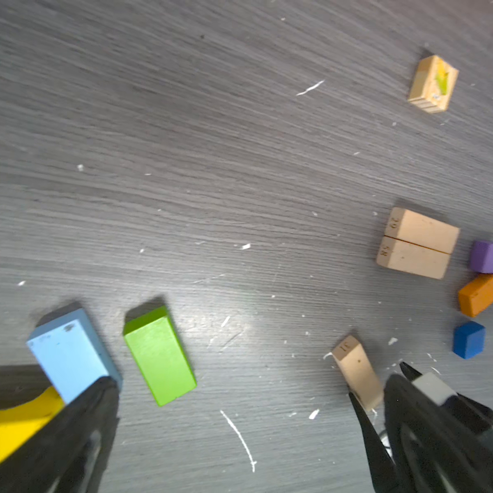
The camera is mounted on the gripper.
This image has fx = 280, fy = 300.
**Question:** Is it true or false that the green brick at 148,334 lies on the side of the plain tan block at 349,353 opposite the left?
a) false
b) true
**Answer:** a

**Question:** Which of the green brick at 148,334 or the orange brick at 480,293 would come nearer the other if slid leftward in the camera's view?
a) the orange brick
b) the green brick
**Answer:** a

**Question:** In a horizontally flipped print of this photo, which half, left or right, should you tell a friend to check for the orange brick at 480,293?
a) left
b) right
**Answer:** a

**Question:** Judging sizes from this photo as if everything were the same distance away, would you overestimate or underestimate the size of the purple cube at 488,252 relative to the green brick at 148,334?
a) overestimate
b) underestimate
**Answer:** b

